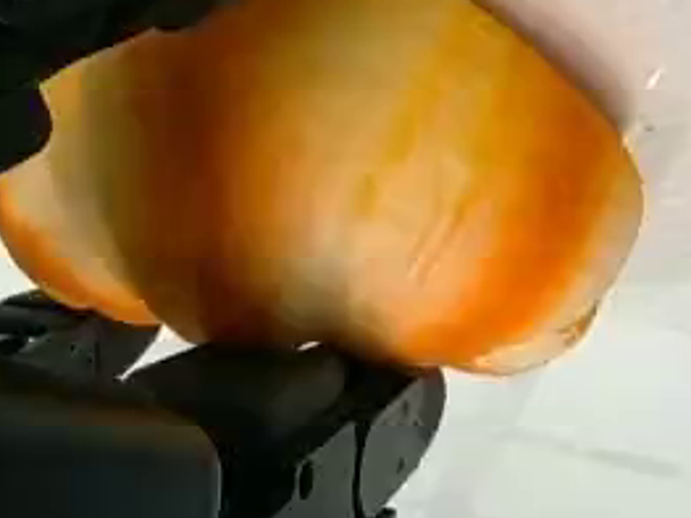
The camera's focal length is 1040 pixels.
From where this photo was taken, how far away is the bread at (321, 174)?
[A] 0.058m
[B] 0.123m
B
Depth to the spot at (182, 240), please.
[A] 0.128m
[B] 0.061m
A
Given 0.05m, is the spot at (358, 80) nearer the camera than that?
[A] Yes
[B] No
B
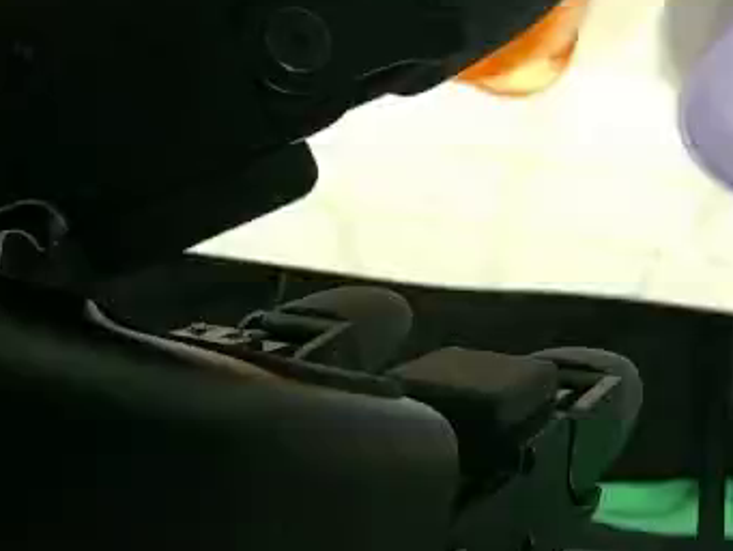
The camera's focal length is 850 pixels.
From where this photo was taken, how far away is the spot at (697, 289)?
[A] 0.637m
[B] 0.318m
[C] 0.450m
[D] 0.225m
C
Depth to the spot at (463, 179), please.
[A] 0.641m
[B] 0.381m
B
Given 0.5m, is the spot at (617, 496) nearer the camera than that?
[A] No
[B] Yes
A
